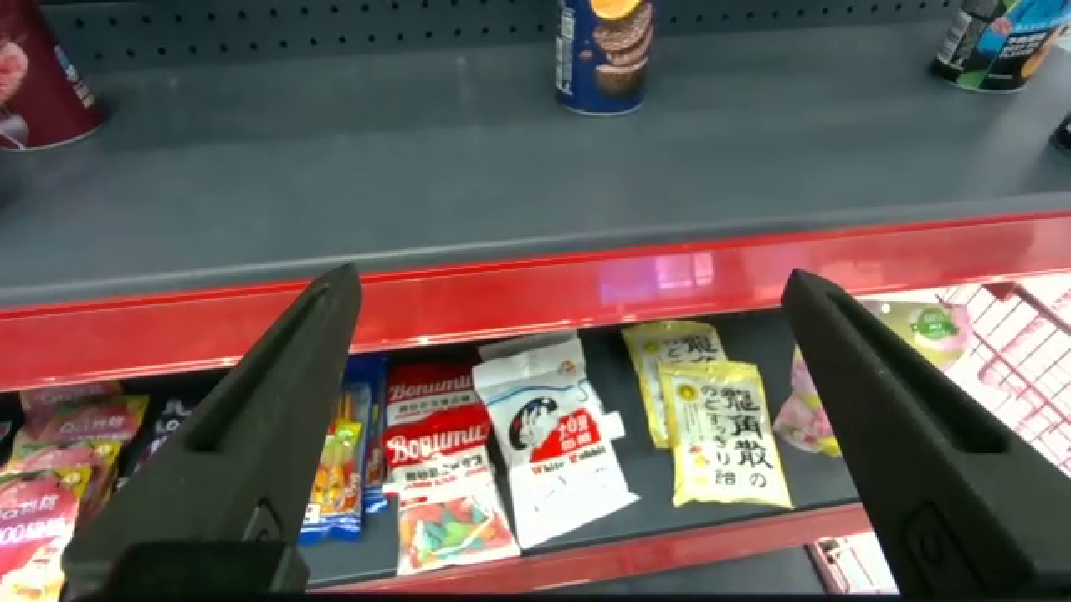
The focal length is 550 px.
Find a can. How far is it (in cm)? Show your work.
Position in the image: (604, 40)
Edges: (556, 57), (646, 57)
Size in the image = 646 - 556 = 90 px
True size ≈ 6.2 cm
Distance from the camera = focal length · true size / size in the image = 550 · 6.2 / 90 = 37.9 cm
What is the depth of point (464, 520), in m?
0.587
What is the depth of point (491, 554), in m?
0.577
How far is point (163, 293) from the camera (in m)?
0.263
